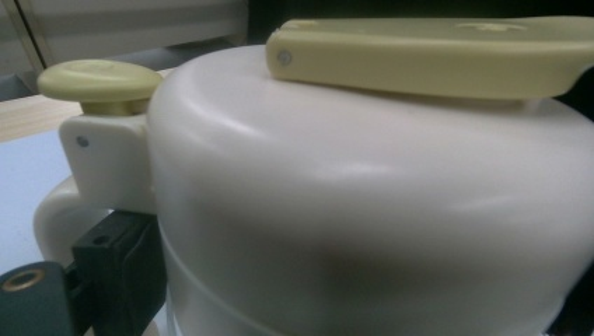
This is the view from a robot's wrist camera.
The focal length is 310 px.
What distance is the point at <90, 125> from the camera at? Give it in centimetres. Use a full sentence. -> From the lens, the point at <90, 125> is about 6.9 centimetres away.
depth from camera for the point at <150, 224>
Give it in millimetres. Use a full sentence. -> The camera is separated from the point at <150, 224> by 71 millimetres.
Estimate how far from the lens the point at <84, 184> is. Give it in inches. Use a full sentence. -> The distance between the lens and the point at <84, 184> is 3.0 inches.
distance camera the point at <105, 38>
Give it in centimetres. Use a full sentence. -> The point at <105, 38> lies at roughly 117.2 centimetres from the camera.
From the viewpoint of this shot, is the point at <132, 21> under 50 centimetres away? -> nope
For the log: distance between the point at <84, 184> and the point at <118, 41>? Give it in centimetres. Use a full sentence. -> distance from the point at <84, 184> to the point at <118, 41> is roughly 140.4 centimetres
